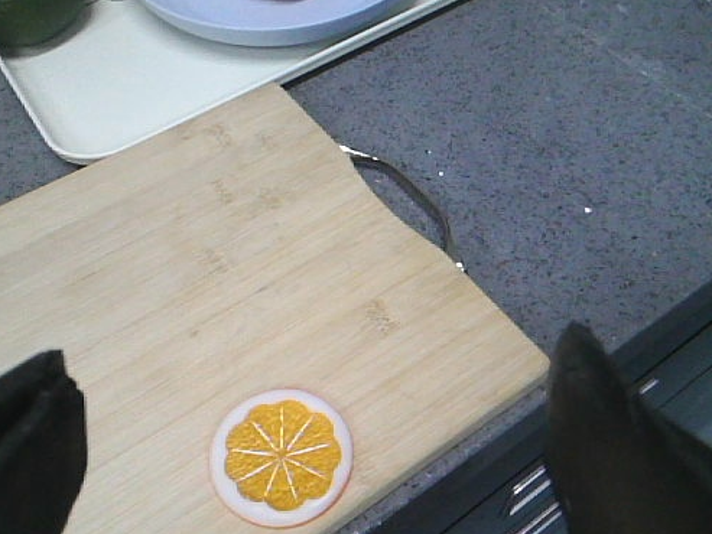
- Give me the range from the camera to the point at column 696, row 48. [cm]
- approximately 45.6 cm
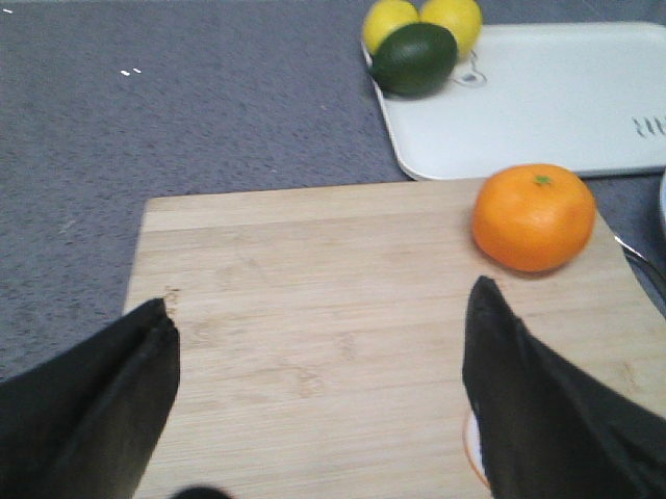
- Give me the range from the camera to the point at column 595, row 473. [cm]
- approximately 7.0 cm
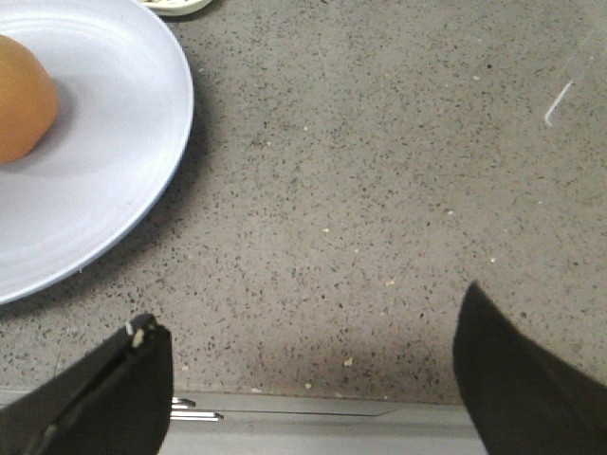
- Give me the range from the camera to the point at column 498, row 227. [cm]
- approximately 26.6 cm
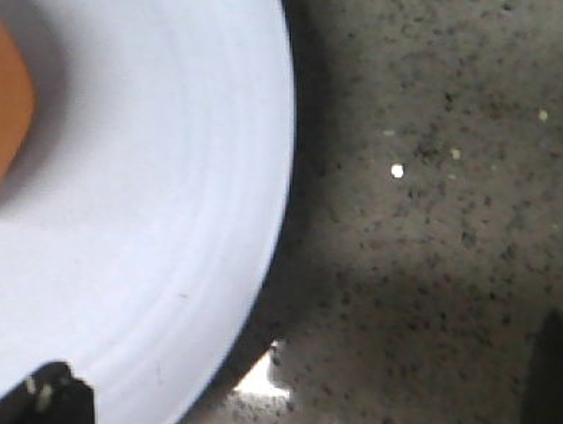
- Give me the range from the camera to the point at column 241, row 68. [cm]
- approximately 19.9 cm
